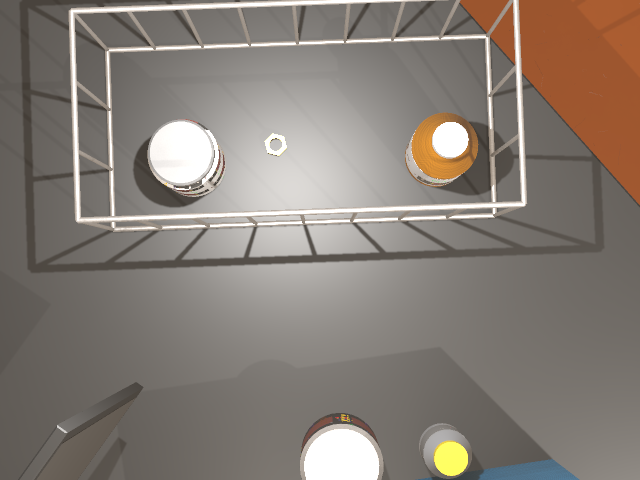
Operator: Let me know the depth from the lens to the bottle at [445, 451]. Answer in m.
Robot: 1.22 m
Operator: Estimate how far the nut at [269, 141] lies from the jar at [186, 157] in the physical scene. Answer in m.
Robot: 0.14 m
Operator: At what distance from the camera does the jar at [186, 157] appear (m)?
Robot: 1.20 m
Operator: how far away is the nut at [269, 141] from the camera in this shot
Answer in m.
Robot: 1.31 m
